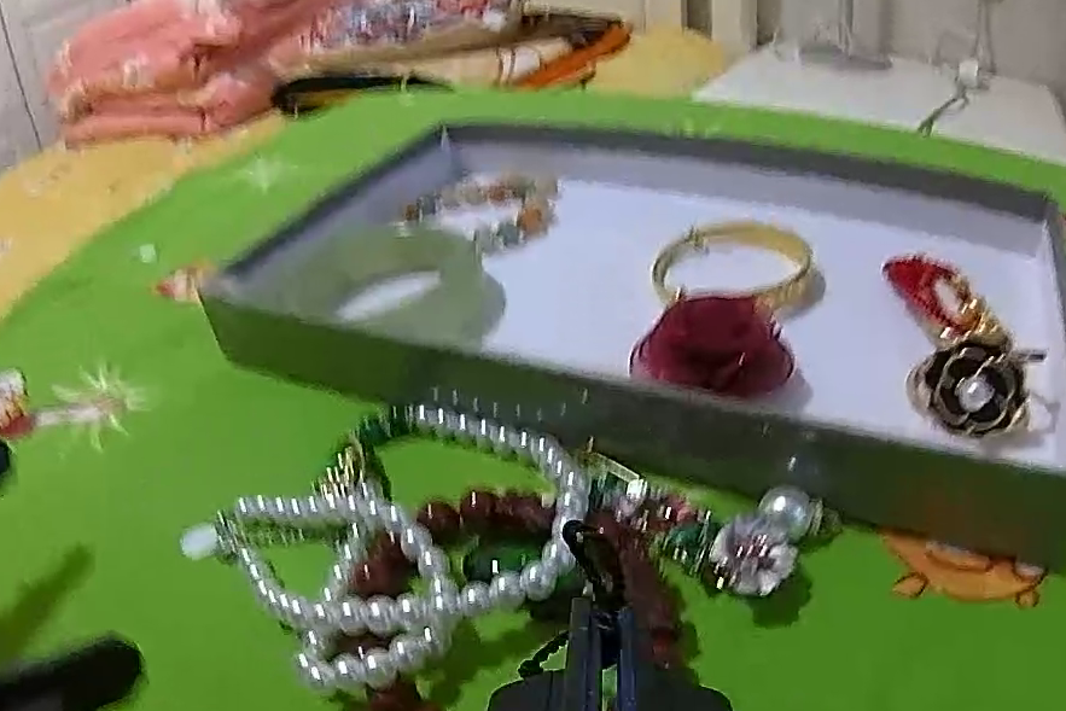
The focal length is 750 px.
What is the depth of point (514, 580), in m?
0.160
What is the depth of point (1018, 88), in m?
0.957
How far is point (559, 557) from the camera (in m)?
0.165
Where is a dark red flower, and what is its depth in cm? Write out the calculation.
Position in the image: (721, 345)
Endpoints: (651, 328), (792, 358)
Size in pixels = √((792 − 651)² + (358 − 328)²) = 144 px
Real size ≈ 4.2 cm
Distance from the camera = focal length × real size / size in pixels = 750 × 4.2 / 144 = 21.9 cm
